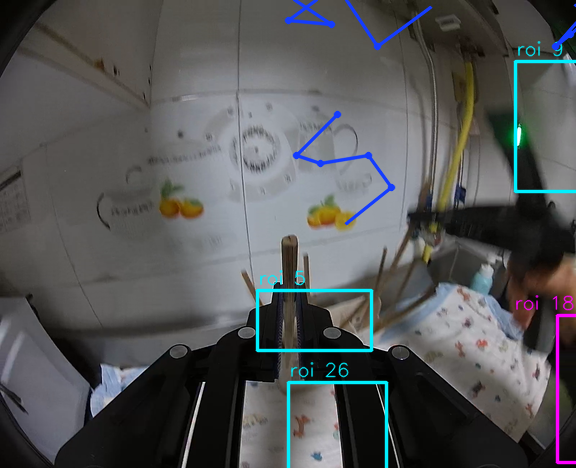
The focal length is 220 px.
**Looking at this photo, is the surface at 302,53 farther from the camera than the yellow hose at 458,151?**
No.

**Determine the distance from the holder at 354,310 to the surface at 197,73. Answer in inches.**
17.6

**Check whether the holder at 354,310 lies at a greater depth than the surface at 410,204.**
No.

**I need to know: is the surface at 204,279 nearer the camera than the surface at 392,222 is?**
Yes.

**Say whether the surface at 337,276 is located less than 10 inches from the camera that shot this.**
No.

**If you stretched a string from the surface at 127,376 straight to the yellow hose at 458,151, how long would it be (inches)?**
33.1

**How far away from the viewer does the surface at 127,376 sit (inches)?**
11.2

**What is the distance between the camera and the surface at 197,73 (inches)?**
8.8

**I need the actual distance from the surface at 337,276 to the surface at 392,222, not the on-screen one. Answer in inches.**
6.6

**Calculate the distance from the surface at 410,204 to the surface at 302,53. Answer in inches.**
14.8

